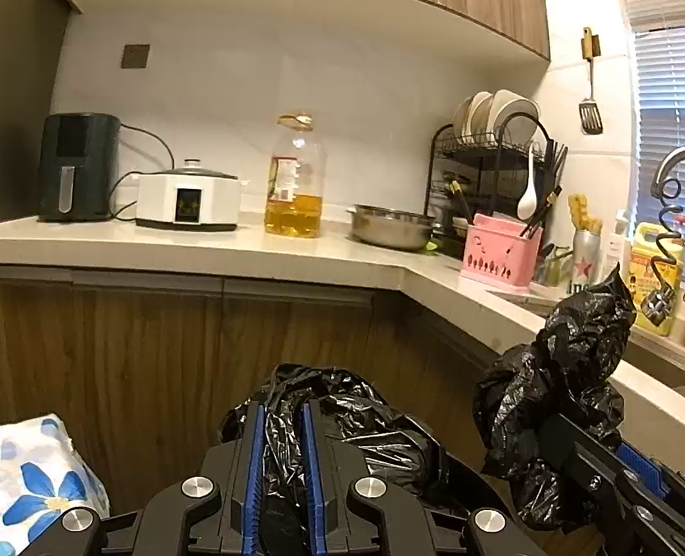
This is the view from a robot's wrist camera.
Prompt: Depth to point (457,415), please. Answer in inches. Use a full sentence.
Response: Point (457,415) is at a depth of 21.8 in.

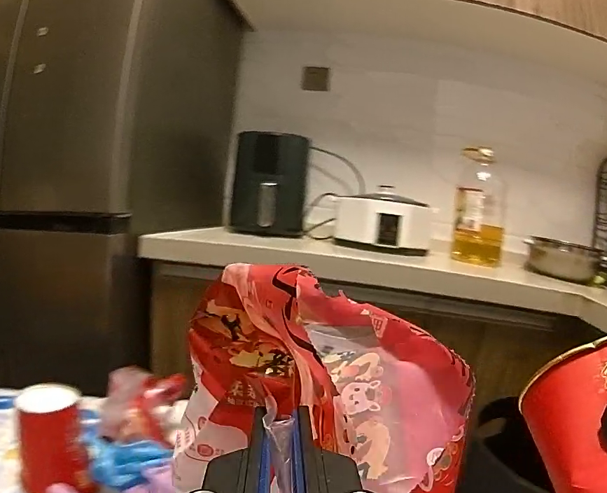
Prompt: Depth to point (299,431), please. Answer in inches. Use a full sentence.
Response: Point (299,431) is at a depth of 4.0 in.

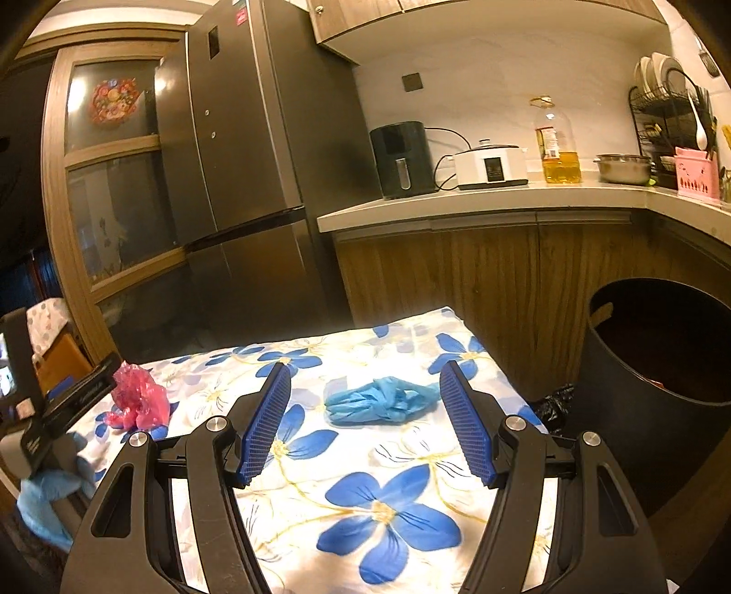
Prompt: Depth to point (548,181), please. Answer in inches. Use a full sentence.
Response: Point (548,181) is at a depth of 31.7 in.

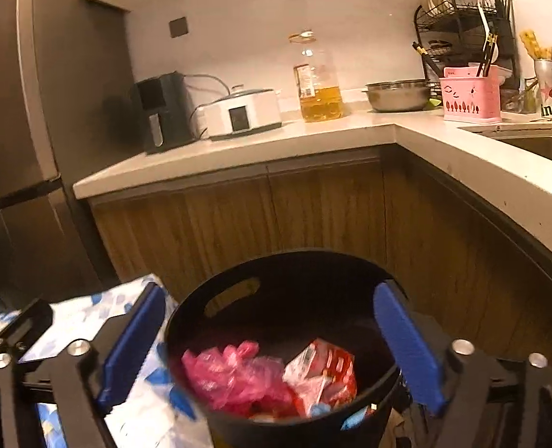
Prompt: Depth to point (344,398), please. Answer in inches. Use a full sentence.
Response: Point (344,398) is at a depth of 11.8 in.

